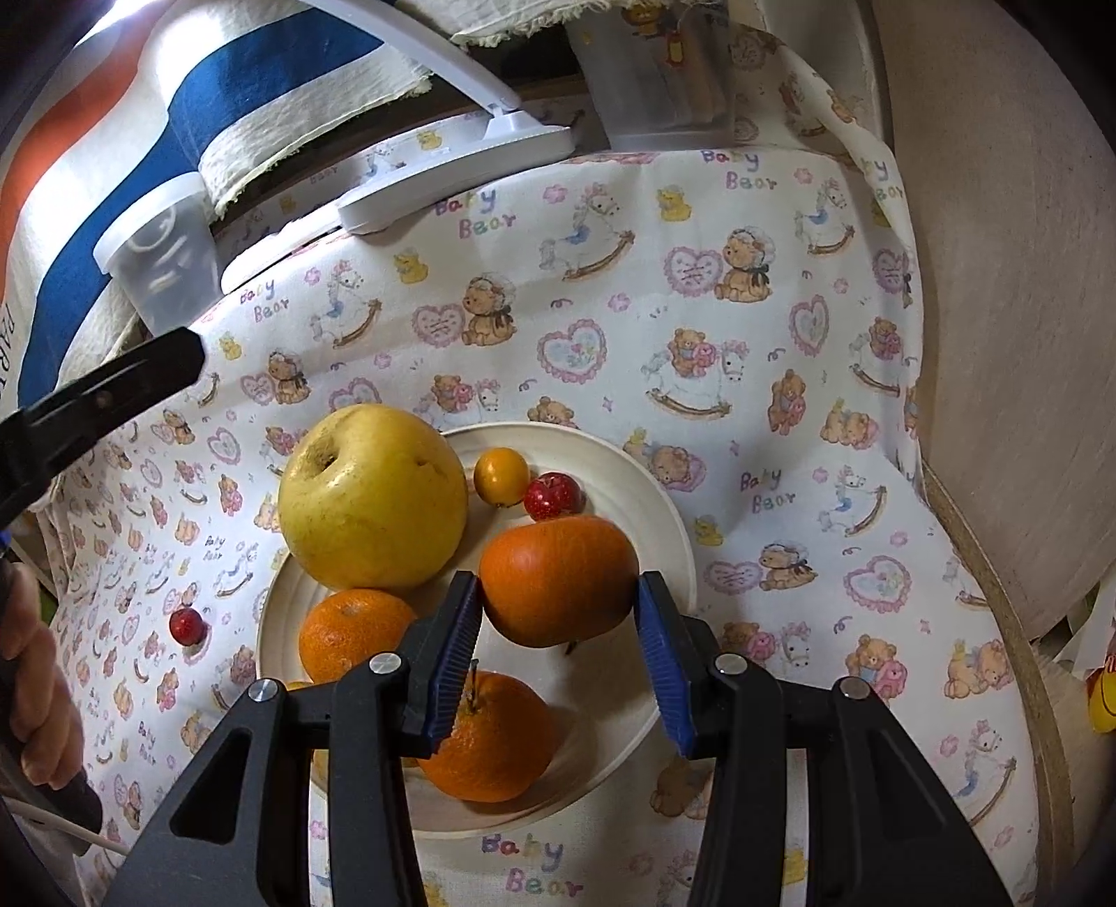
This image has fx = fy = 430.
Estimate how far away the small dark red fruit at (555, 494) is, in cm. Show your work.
Physical size ≈ 2.6 cm
Edges: (523, 501), (580, 489)
Size in the image = √((580 − 523)² + (501 − 489)²) = 58 px
Distance from the camera = focal length × physical size ÷ size in the image = 430 × 2.6 ÷ 58 = 19.3 cm
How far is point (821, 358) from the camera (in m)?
0.193
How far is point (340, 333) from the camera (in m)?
0.205
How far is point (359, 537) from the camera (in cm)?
14.3
